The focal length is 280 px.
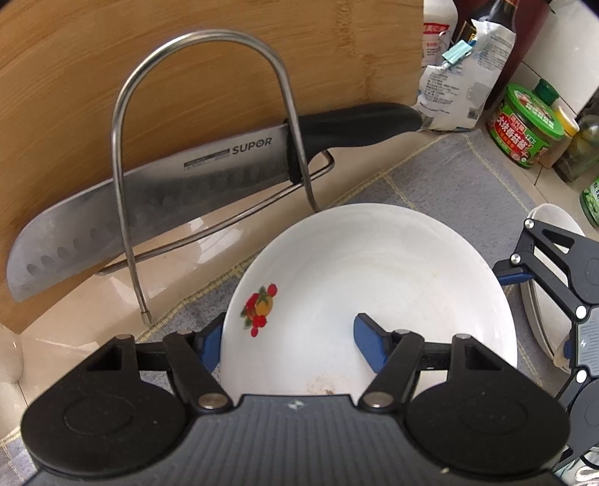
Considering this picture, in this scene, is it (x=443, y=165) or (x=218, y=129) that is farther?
(x=443, y=165)

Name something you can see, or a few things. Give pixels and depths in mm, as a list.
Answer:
- plate (374,285): 163 mm

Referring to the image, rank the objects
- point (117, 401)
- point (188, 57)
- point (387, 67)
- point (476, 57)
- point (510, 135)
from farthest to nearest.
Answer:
point (510, 135) → point (476, 57) → point (387, 67) → point (188, 57) → point (117, 401)

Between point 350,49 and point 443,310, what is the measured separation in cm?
17.3

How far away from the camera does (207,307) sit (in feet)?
0.57

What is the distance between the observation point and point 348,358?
14.5 centimetres

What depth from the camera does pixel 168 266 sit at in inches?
7.13

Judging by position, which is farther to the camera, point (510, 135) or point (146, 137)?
point (510, 135)

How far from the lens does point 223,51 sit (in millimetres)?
100

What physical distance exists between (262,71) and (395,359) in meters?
0.14

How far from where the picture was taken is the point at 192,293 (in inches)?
6.91

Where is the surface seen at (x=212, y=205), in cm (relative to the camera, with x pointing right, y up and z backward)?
(-4.7, 2.0, -14.8)

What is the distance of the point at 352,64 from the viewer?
0.15 m

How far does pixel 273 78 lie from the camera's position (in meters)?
0.12

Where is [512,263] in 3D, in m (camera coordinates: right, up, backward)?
(0.142, -0.012, -0.148)

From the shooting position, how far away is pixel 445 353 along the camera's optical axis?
3.51 inches

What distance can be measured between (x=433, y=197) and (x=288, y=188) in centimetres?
14.3

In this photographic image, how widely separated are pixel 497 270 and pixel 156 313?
0.751ft
